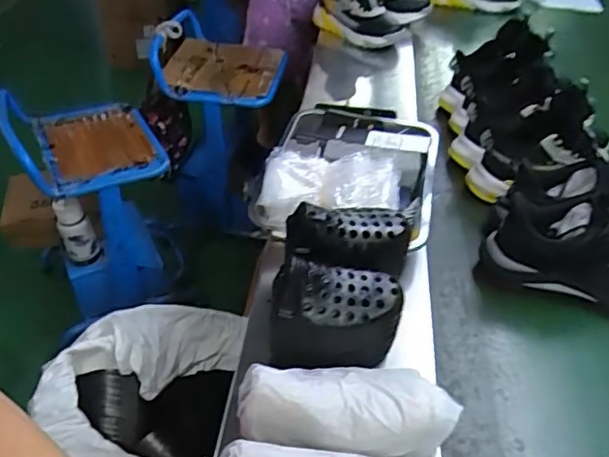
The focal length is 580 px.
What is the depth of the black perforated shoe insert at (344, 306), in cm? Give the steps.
Edge pixels: (270, 312), (401, 312)
Actual size ≈ 14.9 cm
Size in pixels = 401 − 270 = 131 px
Depth = focal length × actual size ÷ size in pixels = 580 × 14.9 ÷ 131 = 66.0 cm
